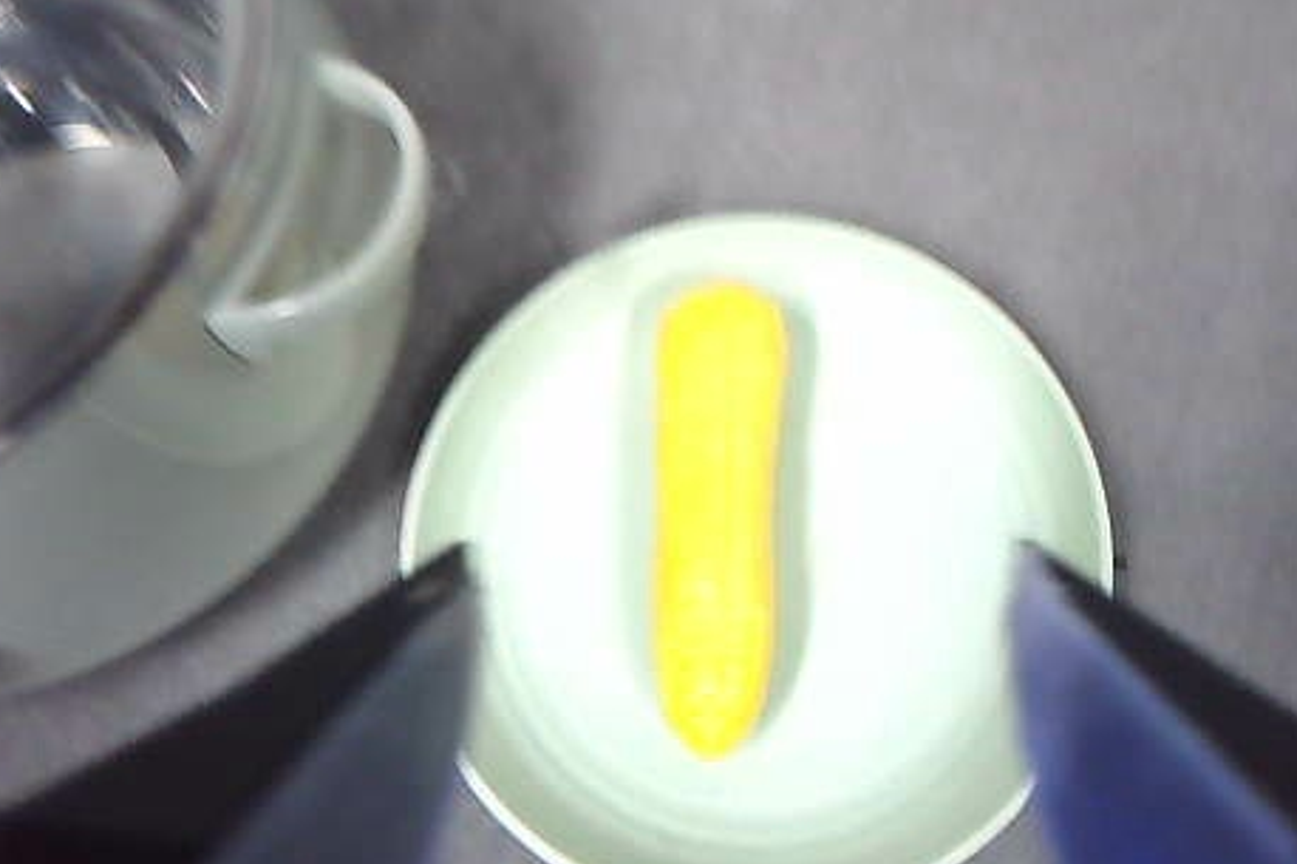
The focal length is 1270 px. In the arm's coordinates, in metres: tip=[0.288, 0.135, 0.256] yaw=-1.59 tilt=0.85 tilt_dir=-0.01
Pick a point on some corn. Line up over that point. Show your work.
Corn: at (720, 352)
Spot straight below the gripper: (745, 835)
Gap right in the image ≈ -0.008 m
Gap up in the image ≈ 0.125 m
Image right, in the arm's axes = (cos(yaw), sin(yaw)) = (cos(-1.59), sin(-1.59)) = (-0.019, -1.000)
Image up, in the arm's axes = (-sin(yaw), cos(yaw)) = (1.000, -0.019)
Move = gap right × image right + gap up × image up = -0.008 × (-0.019, -1.000) + 0.125 × (1.000, -0.019) = (0.125, 0.006) m
Target = tip + move = (0.288, 0.135) + (0.125, 0.006) = (0.413, 0.141) m
Length of the move = √(0.125² + 0.006²) = 0.125 m
Lined up before moving (within 0.02 m)? 0.125 ≥ 0.02, so no
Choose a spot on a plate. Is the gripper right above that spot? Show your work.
Plate: at (935, 446)
Spot straight below the gripper: (745, 835)
Gap right in the image ≈ 0.058 m
Gap up in the image ≈ 0.110 m
Image right, in the arm's axes = (cos(yaw), sin(yaw)) = (cos(-1.59), sin(-1.59)) = (-0.019, -1.000)
Image up, in the arm's axes = (-sin(yaw), cos(yaw)) = (1.000, -0.019)
Move = gap right × image right + gap up × image up = 0.058 × (-0.019, -1.000) + 0.110 × (1.000, -0.019) = (0.109, -0.060) m
Target = tip + move = (0.288, 0.135) + (0.109, -0.060) = (0.397, 0.075) m
Length of the move = √(0.109² + (-0.060)²) = 0.124 m
Lined up (within 0.02 m)? 0.124 ≥ 0.02, so no
